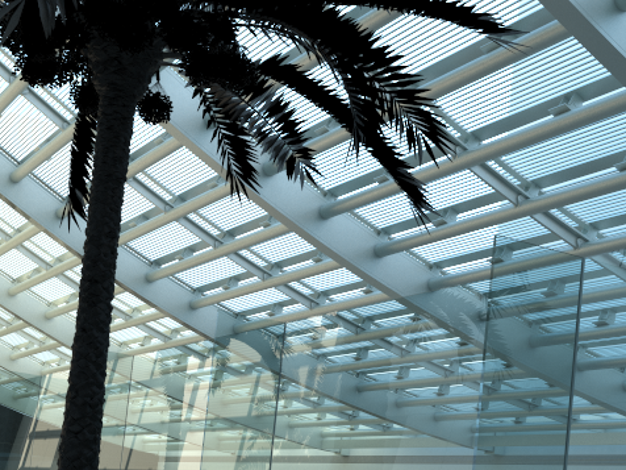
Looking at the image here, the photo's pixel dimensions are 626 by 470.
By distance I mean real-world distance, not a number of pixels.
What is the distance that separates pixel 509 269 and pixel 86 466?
3.53 meters

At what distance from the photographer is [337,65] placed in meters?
7.42

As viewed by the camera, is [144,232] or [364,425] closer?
[364,425]

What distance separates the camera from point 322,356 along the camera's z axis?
7253mm

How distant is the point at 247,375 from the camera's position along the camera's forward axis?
24.9 ft

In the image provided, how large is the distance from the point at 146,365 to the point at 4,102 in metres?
8.48

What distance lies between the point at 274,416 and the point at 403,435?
1538 millimetres

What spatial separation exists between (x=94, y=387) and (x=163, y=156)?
866 cm

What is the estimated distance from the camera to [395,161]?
908cm

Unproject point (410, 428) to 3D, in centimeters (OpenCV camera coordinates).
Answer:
(54, 105, 624)

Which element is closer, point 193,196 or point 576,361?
point 576,361

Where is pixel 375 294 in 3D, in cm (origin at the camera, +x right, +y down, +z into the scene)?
(92, 88, 1708)

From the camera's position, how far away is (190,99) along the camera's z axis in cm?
1460

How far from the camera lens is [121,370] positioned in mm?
10116

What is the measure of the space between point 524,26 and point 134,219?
969cm

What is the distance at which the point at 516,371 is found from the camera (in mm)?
5081

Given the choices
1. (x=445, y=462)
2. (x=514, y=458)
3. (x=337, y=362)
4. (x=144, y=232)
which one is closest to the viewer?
(x=514, y=458)

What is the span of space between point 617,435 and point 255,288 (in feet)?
45.5

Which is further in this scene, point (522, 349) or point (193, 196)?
point (193, 196)

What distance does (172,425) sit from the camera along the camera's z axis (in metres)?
9.11

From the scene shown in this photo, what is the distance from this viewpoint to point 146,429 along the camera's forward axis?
9587mm

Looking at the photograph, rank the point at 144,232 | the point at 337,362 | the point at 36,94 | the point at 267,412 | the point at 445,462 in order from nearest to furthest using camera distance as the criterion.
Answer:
the point at 445,462
the point at 337,362
the point at 267,412
the point at 36,94
the point at 144,232

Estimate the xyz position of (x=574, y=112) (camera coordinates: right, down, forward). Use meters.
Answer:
(2.44, -1.11, 11.27)
